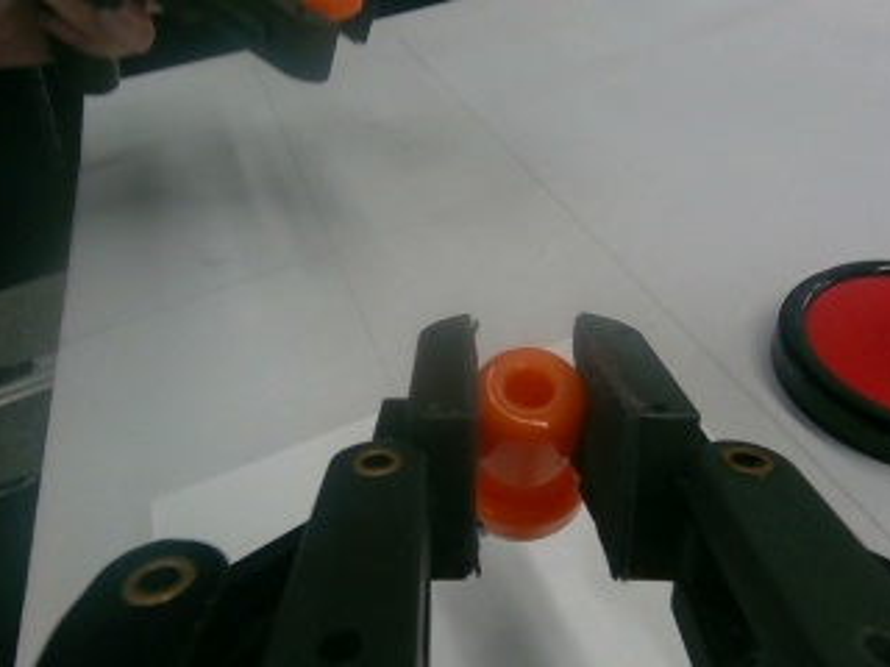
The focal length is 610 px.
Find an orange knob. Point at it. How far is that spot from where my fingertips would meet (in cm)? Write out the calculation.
Where the fingertips would meet: at (519, 368), depth ≈ 11.2 cm
Orange knob: at (527, 382), depth ≈ 8.4 cm
Ahead = object depth - fingertip depth = 8.4 - 11.2 = -2.8 cm
Right of the fingertips ≈ -0.1 cm
Down from the fingertips ≈ 0.0 cm
Straight-line distance = √(ahead² + right² + down²) = √((-2.8)² + (-0.1)² + 0.0²) = 2.8 cm
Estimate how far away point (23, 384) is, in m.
1.147
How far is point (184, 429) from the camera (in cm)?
18.7
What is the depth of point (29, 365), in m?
1.169
